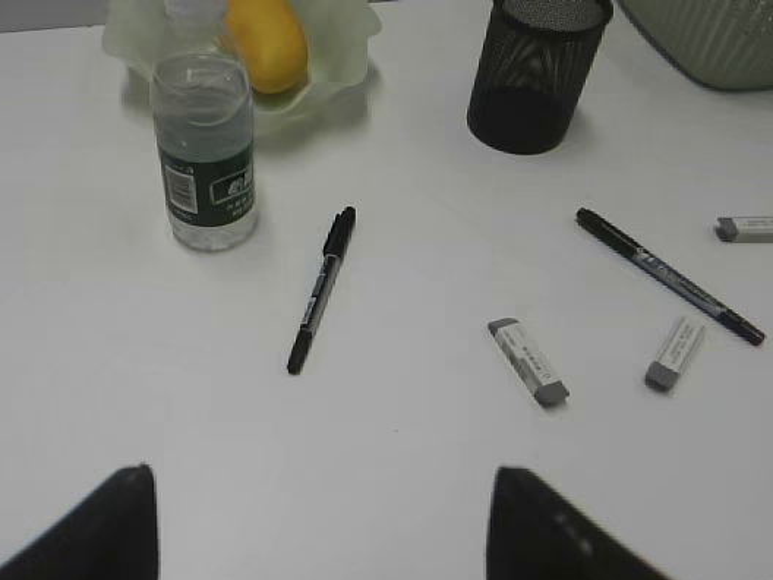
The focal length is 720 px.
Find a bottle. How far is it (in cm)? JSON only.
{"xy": [202, 94], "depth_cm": 39.2}
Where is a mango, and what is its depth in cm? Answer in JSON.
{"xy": [267, 35], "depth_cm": 56.4}
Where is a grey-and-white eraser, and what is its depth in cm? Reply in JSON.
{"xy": [682, 343], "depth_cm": 43.1}
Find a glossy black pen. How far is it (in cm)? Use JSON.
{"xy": [338, 238], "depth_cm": 47.8}
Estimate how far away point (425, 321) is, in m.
0.449
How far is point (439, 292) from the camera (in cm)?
46.5
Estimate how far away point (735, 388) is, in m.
0.425
